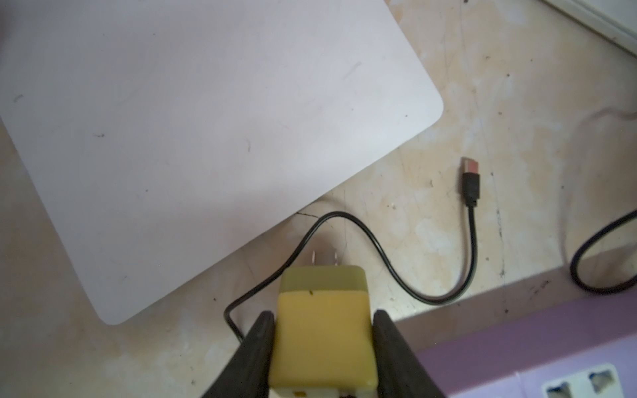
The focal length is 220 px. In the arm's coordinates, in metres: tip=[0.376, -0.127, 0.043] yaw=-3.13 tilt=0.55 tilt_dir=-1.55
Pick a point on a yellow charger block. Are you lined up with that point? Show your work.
Yellow charger block: at (323, 360)
Going straight down, the gripper lands at: (321, 323)
Offset right in the picture ≈ 0.001 m
Offset up in the picture ≈ -0.006 m
Picture right, in the arm's axes = (cos(yaw), sin(yaw)) = (cos(-3.13), sin(-3.13)) = (-1.000, -0.012)
Picture up, in the arm's axes = (-sin(yaw), cos(yaw)) = (0.012, -1.000)
Move = offset right * picture right + offset up * picture up = 0.001 * (-1.000, -0.012) + (-0.006) * (0.012, -1.000) = (-0.001, 0.006) m
Goal = tip + move = (0.376, -0.127) + (-0.001, 0.006) = (0.375, -0.121) m
Length of the move = sqrt((-0.001)^2 + 0.006^2) = 0.006 m
Lined up (within 0.02 m)? 0.006 < 0.02, so yes
